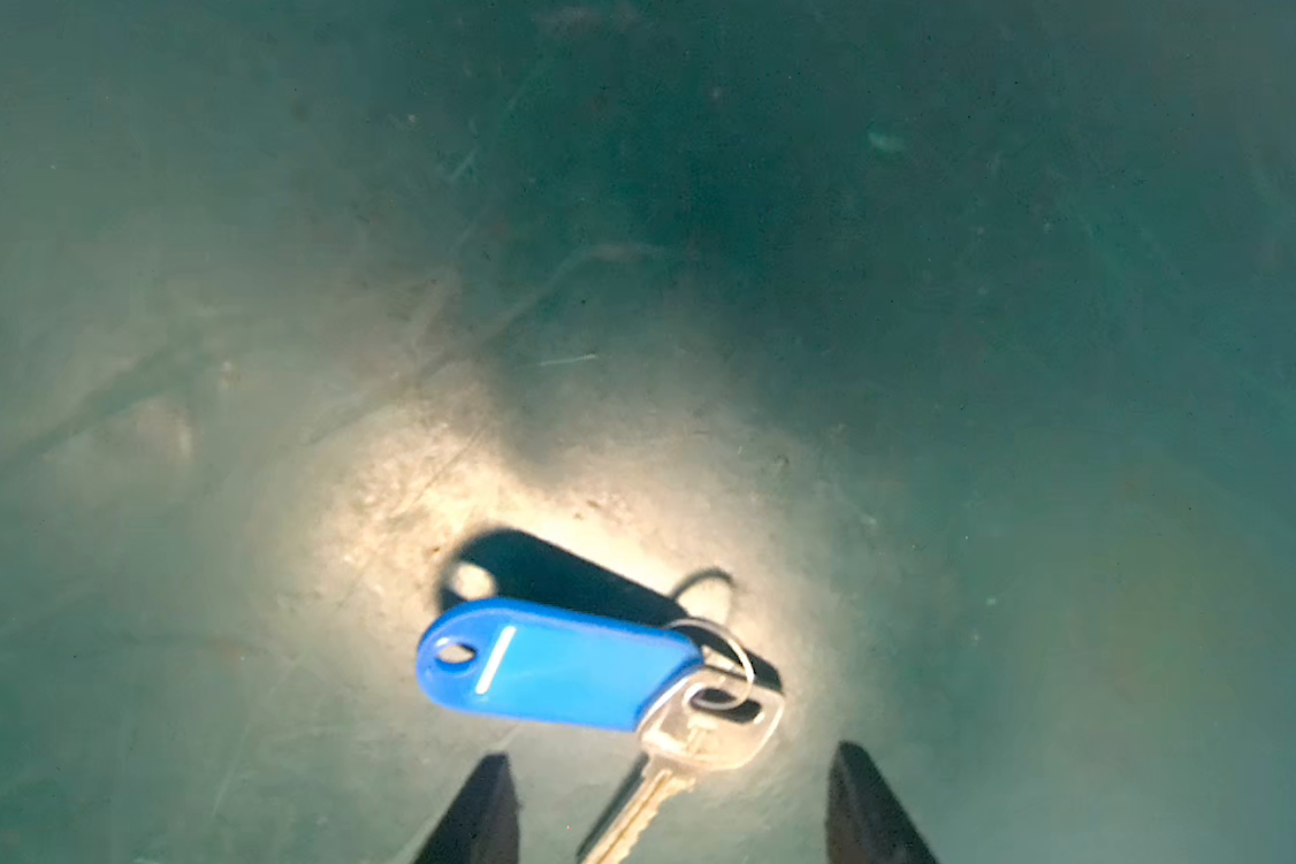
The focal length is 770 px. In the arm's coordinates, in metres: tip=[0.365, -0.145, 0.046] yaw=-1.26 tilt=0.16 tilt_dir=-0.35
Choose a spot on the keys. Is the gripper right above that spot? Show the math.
Keys: at (557, 668)
Going straight down, the gripper lands at: (637, 589)
Gap right in the picture ≈ -0.013 m
Gap up in the picture ≈ -0.009 m
Picture right, in the arm's axes = (cos(yaw), sin(yaw)) = (cos(-1.26), sin(-1.26)) = (0.306, -0.952)
Picture up, in the arm's axes = (-sin(yaw), cos(yaw)) = (0.952, 0.306)
Move = gap right × picture right + gap up × picture up = -0.013 × (0.306, -0.952) + (-0.009) × (0.952, 0.306) = (-0.013, 0.010) m
Goal = tip + move = (0.365, -0.145) + (-0.013, 0.010) = (0.352, -0.135) m
Distance to move = √((-0.013)² + 0.010²) = 0.016 m
Lined up (within 0.02 m)? 0.016 < 0.02, so yes
